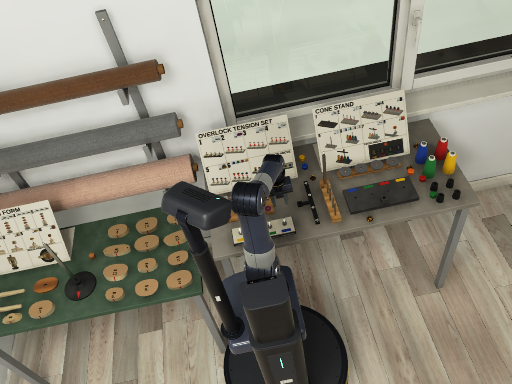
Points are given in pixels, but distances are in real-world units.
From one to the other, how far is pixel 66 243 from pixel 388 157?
156.5 centimetres

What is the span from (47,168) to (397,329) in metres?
1.956

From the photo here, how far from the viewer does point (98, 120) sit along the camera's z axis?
211.0 cm

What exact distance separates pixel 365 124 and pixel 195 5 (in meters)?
0.901

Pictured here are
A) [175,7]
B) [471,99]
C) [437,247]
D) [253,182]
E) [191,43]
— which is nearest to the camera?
[253,182]

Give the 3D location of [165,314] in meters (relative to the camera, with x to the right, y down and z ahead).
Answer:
(-0.523, 0.707, 2.700)

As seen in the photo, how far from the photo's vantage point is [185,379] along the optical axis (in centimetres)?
244.4

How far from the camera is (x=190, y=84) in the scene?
204.3 cm

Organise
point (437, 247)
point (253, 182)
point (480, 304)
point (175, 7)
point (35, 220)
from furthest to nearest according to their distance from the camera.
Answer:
point (437, 247), point (480, 304), point (35, 220), point (175, 7), point (253, 182)

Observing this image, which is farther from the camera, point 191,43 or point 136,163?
point 136,163

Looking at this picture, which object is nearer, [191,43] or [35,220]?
[191,43]

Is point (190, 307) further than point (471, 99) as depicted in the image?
Yes

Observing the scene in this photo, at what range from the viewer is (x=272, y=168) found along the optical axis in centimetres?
160.5

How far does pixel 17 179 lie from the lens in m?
2.272

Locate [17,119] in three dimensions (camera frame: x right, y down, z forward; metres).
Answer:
(-1.040, -0.316, 2.039)

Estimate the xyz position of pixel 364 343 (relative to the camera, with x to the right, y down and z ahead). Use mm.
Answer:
(565, 789, 2434)

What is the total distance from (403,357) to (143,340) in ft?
4.586

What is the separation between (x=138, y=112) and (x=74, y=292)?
2.725ft

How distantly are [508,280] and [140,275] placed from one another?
6.392 ft

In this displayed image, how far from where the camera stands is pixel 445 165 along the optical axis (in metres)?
2.054

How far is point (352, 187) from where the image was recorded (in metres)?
2.108

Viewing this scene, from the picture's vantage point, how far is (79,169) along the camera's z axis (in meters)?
2.312

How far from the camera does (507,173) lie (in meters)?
2.881
